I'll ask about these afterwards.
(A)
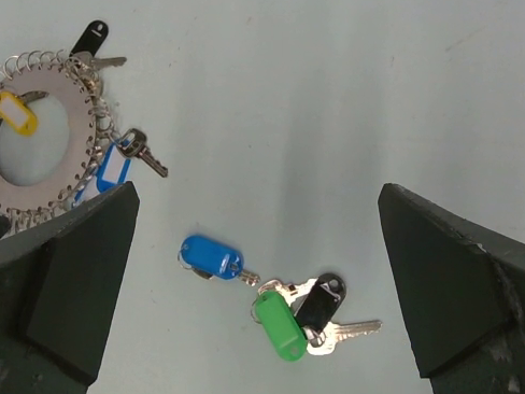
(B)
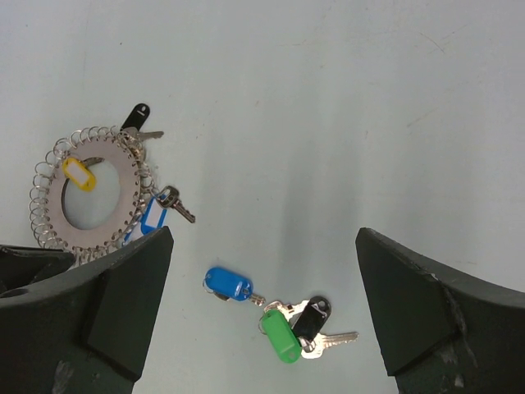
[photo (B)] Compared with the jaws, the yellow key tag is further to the left in the image.
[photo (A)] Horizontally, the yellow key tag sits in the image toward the left.
